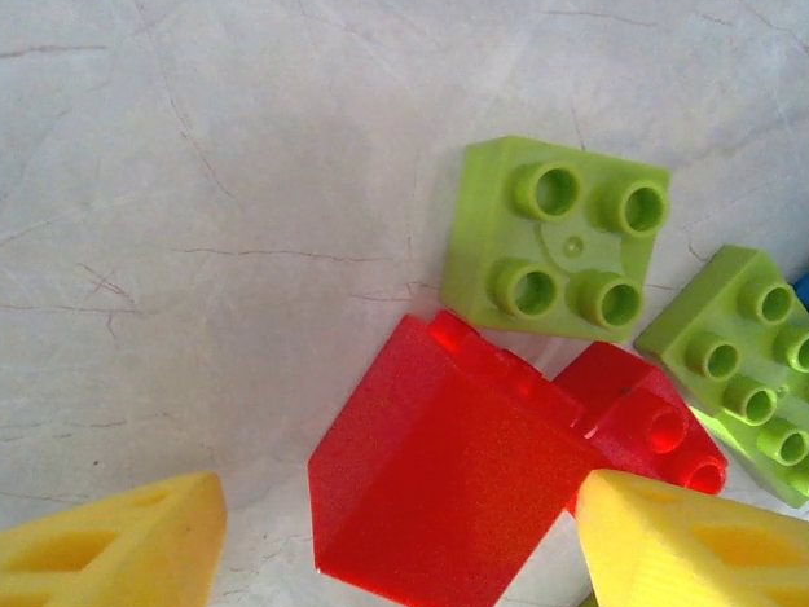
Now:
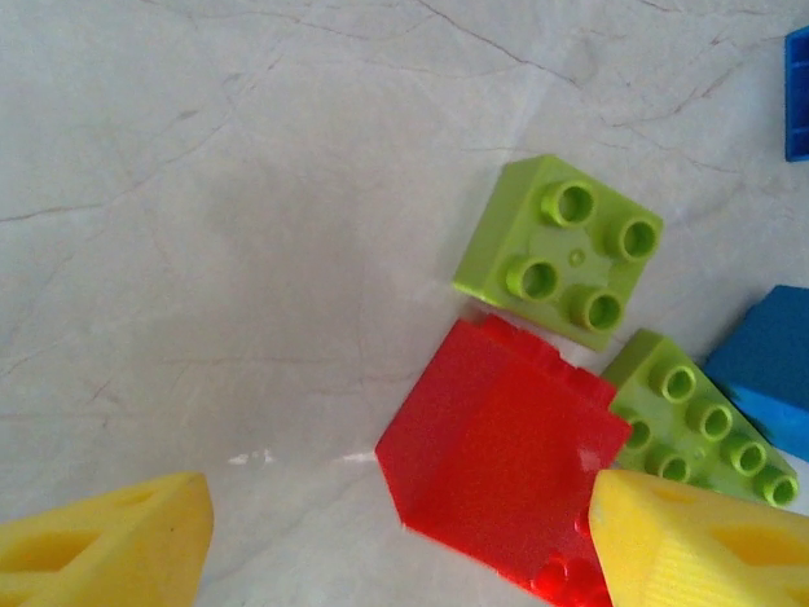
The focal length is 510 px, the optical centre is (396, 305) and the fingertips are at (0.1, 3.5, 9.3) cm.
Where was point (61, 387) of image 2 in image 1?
[58, 274]
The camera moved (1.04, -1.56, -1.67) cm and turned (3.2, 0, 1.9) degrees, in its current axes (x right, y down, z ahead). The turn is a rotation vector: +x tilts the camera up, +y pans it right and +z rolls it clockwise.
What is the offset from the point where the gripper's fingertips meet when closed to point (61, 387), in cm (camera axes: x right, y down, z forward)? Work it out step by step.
Same point in image 1: (58, 274)
Lens distortion: small
Corrected for the turn = (58, 274) rotated by (-3.2, 0, -1.9) degrees = (58, 314)
Shift in y = 314 - 387 = -73 px
Pixels from centre = 314 - 305 = 9 px
Depth = (focal length * move down - pixels from centre * move ahead) / shift = (510 * (-1.56) - 9 * (-1.67)) / (-73) = (-795.6 - (-15.03)) / (-73) = -780.57 / (-73) = 10.7 cm
Right of the camera = (x - centre x) * depth / focal length = (61 - 396) * 10.7 / 510 = -7.0 cm
Down from the camera = (y - centre y) * depth / focal length = (387 - 305) * 10.7 / 510 = 1.7 cm
From the fingertips = (right, down, depth) - fingertips = (-7.0, 1.7, 10.7) - (0.1, 3.5, 9.3) = (-7.1, -1.8, 1.4) cm
If I closed now, would that point be between the fingertips? no
